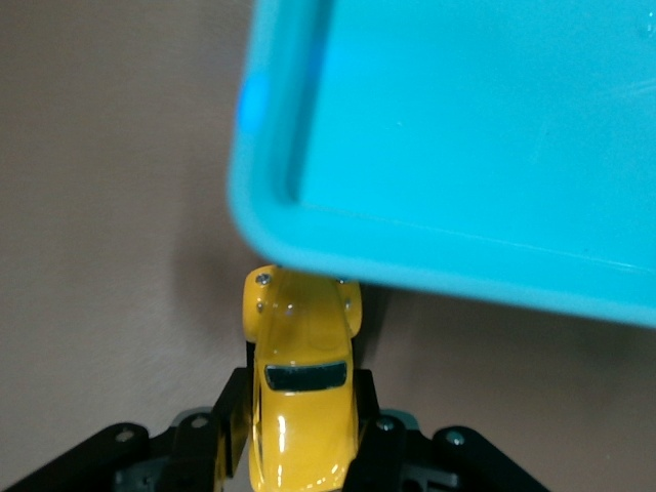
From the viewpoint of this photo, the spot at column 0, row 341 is 17.0 centimetres away.
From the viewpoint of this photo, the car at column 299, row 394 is 13.9 centimetres away.
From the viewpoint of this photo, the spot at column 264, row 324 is 14.6 centimetres away.
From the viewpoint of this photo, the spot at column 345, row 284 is 16.1 centimetres away.
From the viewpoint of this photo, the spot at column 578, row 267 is 20.1 centimetres away.
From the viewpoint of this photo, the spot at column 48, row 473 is 9.5 centimetres away.
